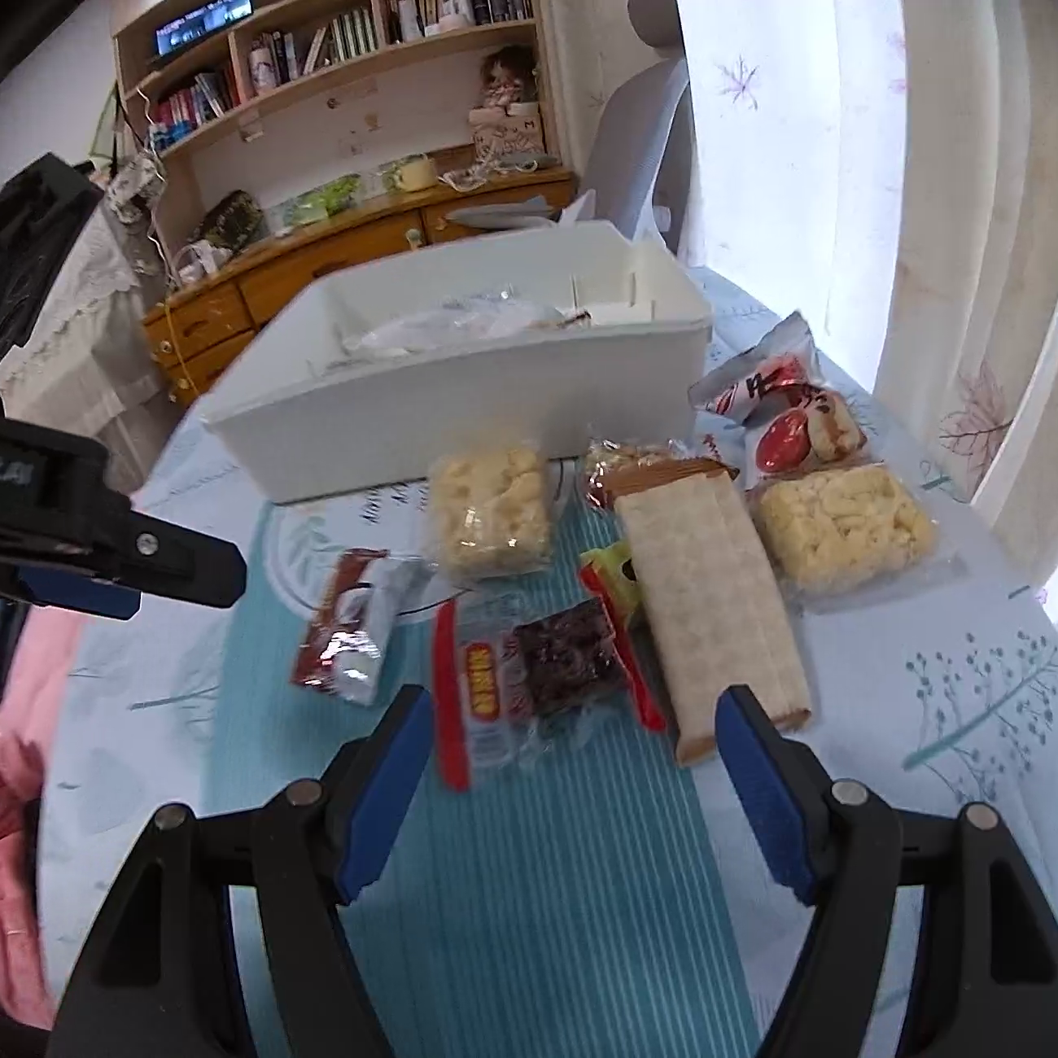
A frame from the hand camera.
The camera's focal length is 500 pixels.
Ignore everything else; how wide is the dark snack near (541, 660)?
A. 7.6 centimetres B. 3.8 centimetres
B
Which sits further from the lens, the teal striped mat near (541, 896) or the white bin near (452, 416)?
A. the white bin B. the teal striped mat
A
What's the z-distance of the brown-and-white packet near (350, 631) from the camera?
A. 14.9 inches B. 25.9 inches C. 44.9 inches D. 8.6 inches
D
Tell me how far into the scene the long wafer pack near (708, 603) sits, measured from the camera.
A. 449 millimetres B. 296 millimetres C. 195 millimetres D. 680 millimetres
C
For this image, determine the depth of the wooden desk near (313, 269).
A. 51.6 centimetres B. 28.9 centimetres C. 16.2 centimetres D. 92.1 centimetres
D
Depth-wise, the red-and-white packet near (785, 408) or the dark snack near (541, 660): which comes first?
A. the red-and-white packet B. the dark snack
B
